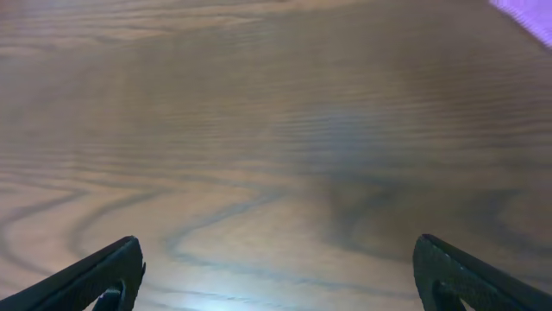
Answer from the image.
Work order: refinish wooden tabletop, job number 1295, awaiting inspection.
The purple cloth at x=527, y=15: left or right of the hand? Format: JSON
Answer: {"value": "right"}
Measured only along the gripper's pointing direction, how far away from the fingertips is the purple cloth at x=527, y=15 (cm)? Format: JSON
Answer: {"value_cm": 18}
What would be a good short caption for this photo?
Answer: Gripper over a wooden surface
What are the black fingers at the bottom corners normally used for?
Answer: They are normally used for grasping and holding objects.
vertical offset, wrist-cam image, gripper line to the purple cloth at x=527, y=15
Give it in cm. Format: JSON Use signs: + is down.
Answer: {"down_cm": -8}
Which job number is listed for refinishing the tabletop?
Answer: The job number listed is 1295.
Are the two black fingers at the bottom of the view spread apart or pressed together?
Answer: Spread apart
